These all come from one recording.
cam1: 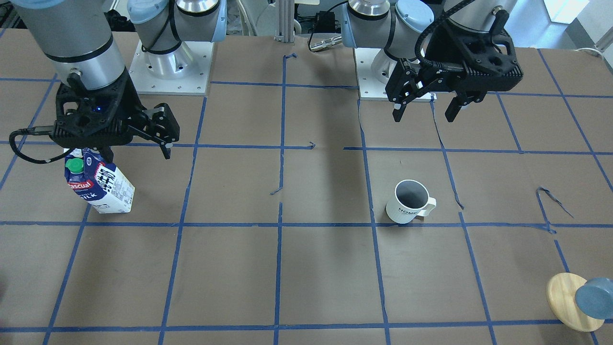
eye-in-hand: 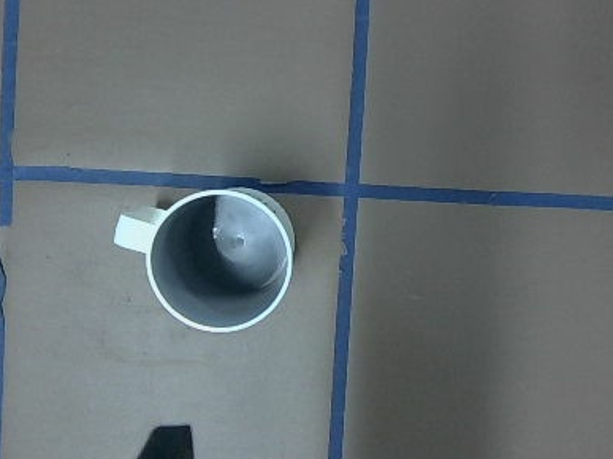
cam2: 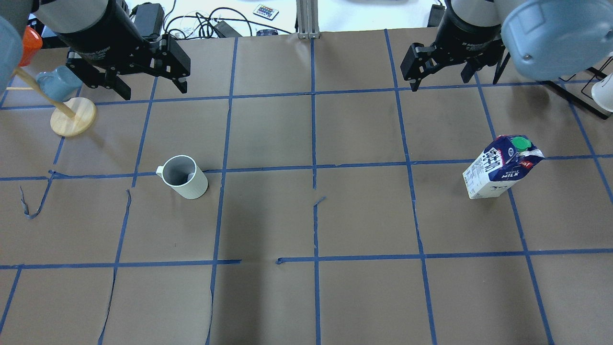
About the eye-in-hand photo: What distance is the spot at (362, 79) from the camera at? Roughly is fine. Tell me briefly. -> Maybe 51cm.
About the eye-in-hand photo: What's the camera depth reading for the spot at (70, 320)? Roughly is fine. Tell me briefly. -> It's roughly 53cm from the lens.
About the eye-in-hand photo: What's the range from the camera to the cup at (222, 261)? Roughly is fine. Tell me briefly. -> Roughly 53cm from the viewpoint.
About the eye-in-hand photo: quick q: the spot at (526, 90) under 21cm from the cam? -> no
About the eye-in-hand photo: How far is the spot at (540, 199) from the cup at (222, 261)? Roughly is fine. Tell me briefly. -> Estimated: 23cm.
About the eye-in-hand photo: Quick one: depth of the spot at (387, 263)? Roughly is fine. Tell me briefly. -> Its depth is about 52cm.
